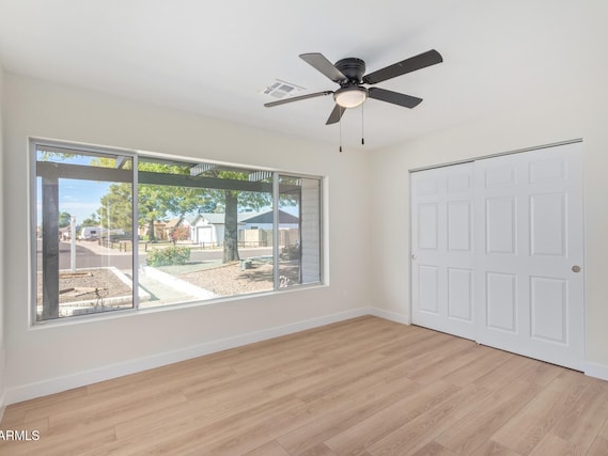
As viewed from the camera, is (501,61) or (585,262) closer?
(501,61)

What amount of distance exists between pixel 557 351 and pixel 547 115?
2448 mm

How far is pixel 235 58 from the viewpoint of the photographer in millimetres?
2428

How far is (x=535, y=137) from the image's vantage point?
3.28m

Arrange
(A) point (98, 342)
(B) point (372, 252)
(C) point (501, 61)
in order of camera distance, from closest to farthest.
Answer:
(C) point (501, 61) < (A) point (98, 342) < (B) point (372, 252)

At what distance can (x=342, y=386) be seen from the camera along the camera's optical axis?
280cm

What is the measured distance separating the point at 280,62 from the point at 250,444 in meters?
2.81

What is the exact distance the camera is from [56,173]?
2.85 metres

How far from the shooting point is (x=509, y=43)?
221cm

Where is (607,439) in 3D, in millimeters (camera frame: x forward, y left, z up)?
(2072, -2044, -1425)

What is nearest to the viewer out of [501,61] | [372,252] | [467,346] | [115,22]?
[115,22]

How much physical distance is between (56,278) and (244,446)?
2264 mm

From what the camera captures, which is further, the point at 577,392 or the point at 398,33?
the point at 577,392

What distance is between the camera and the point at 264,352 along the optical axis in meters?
3.57

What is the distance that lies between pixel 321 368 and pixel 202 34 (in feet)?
10.1

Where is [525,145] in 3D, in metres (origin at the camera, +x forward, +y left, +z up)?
(3.37, -2.42, 0.90)

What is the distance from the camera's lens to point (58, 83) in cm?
277

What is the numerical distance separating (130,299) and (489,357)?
12.8 feet

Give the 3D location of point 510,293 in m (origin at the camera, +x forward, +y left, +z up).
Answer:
(3.57, -2.39, -0.75)

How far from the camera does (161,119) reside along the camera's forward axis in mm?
3301

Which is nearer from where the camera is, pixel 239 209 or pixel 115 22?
pixel 115 22

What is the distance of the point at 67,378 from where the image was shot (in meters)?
2.76

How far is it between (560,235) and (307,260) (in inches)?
118
